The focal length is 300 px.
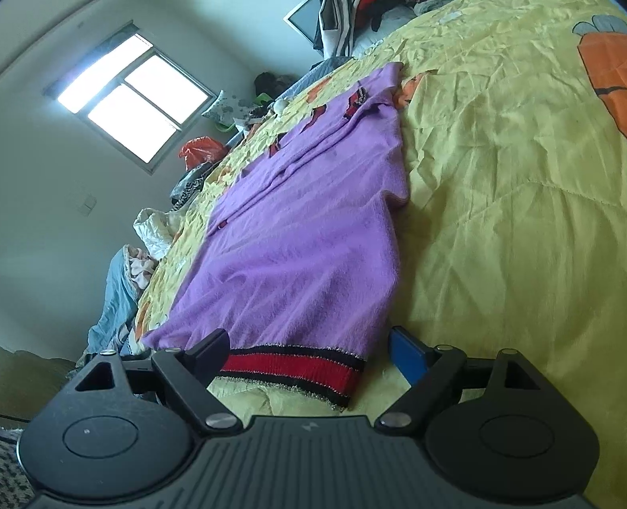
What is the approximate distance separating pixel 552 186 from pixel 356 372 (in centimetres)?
14.5

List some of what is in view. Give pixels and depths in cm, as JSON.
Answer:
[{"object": "yellow quilt", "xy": [512, 204], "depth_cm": 13.3}, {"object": "purple sweater", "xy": [305, 244], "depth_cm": 23.7}]

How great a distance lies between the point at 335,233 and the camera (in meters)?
0.21

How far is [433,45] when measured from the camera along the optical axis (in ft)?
1.17

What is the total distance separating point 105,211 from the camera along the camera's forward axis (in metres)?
2.04

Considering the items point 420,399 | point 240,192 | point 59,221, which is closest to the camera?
point 420,399

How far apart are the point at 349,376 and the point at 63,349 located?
270.8 centimetres

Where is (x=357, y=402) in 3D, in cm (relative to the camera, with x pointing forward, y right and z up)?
(13.9, 2.3, -7.6)

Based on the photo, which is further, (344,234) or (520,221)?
(344,234)

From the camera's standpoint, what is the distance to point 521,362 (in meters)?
0.07

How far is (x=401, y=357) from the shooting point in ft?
0.36

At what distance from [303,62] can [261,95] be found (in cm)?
56.6

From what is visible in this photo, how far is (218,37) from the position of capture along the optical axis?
101.60 inches

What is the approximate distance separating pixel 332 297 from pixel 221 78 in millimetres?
3342

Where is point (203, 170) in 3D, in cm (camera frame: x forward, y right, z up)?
(159.2, -63.1, 48.8)

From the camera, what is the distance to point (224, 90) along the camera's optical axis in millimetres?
2613

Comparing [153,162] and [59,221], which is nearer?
[59,221]

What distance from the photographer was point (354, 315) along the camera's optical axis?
0.560 ft
